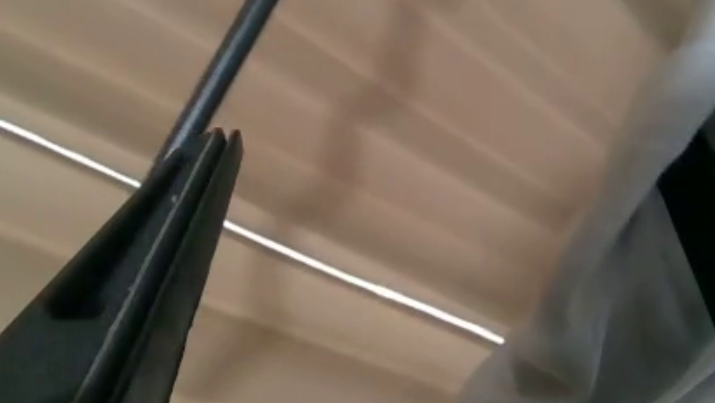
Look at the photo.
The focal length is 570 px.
(1) Depth estimate for the point at (503, 210), please.
Solution: about 91.8 centimetres
(2) Work out how far the point at (356, 74) is from the camera's viewpoint.
Solution: about 78.2 centimetres
(3) Give me the range from the camera to the point at (53, 72).
Solution: about 62.5 centimetres
